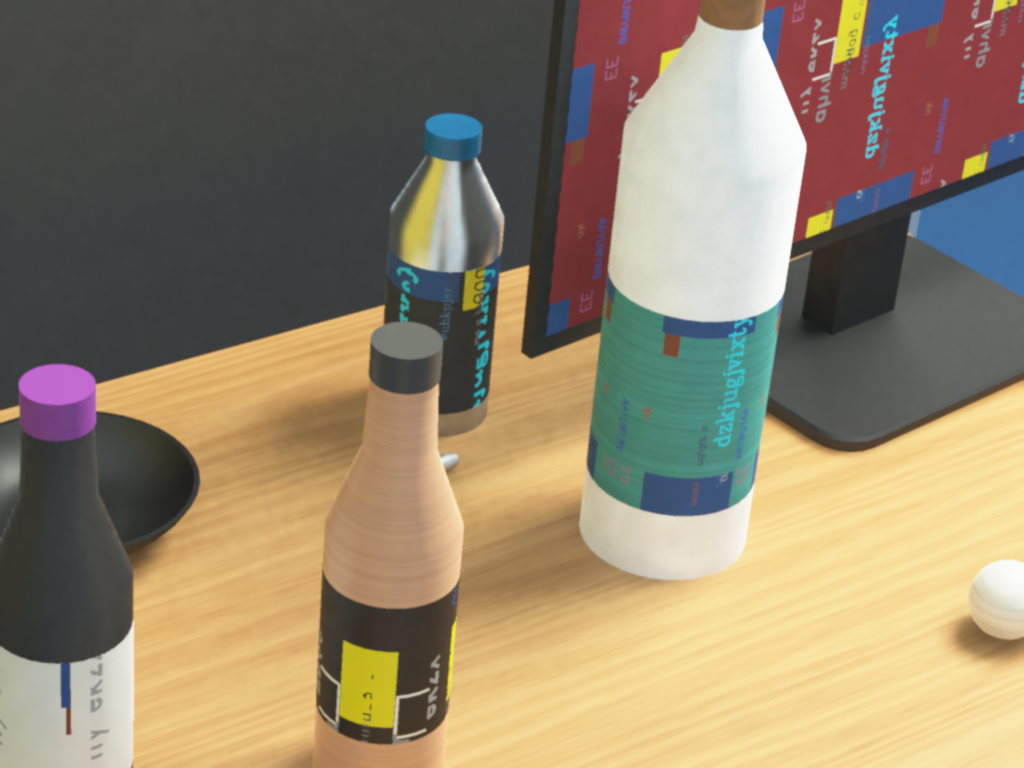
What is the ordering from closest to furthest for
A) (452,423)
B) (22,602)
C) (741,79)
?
(22,602) → (741,79) → (452,423)

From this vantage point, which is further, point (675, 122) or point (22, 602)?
point (675, 122)

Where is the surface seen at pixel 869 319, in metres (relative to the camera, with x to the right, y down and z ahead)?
(0.214, -0.039, 1.576)

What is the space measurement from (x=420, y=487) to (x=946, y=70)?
0.529 m

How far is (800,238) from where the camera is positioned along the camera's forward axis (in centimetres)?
147.3

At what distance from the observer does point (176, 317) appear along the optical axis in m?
1.681

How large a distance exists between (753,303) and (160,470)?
0.327m

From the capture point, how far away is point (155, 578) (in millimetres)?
1319

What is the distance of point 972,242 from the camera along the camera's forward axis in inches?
120.77

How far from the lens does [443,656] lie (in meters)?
1.154

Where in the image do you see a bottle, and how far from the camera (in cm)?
[63, 592], 105.9 cm

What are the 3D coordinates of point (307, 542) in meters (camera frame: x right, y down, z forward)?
(-0.105, 0.082, 1.355)

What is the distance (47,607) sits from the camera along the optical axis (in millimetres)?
1060

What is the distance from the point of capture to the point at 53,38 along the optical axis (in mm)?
1526

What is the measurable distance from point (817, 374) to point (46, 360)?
0.481 m

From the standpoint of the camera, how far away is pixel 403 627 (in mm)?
1129

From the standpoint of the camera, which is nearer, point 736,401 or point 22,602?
point 22,602

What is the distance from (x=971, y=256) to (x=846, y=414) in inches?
63.01
